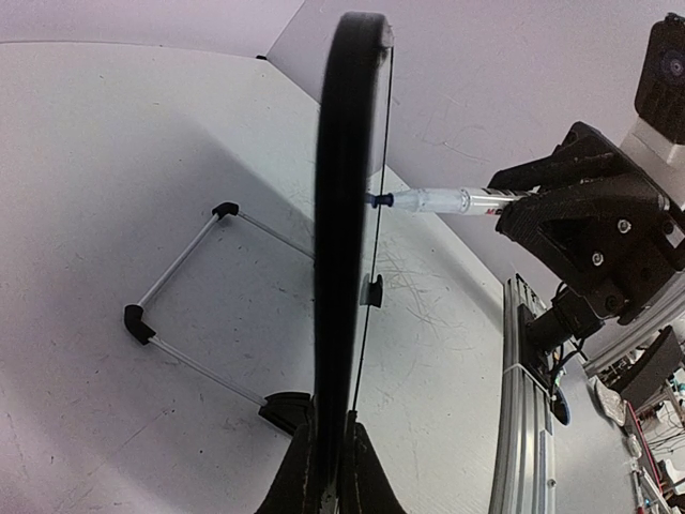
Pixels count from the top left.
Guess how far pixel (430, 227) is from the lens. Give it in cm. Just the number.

63.3

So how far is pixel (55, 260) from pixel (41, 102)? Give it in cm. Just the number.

19.3

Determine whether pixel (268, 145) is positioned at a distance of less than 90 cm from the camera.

Yes

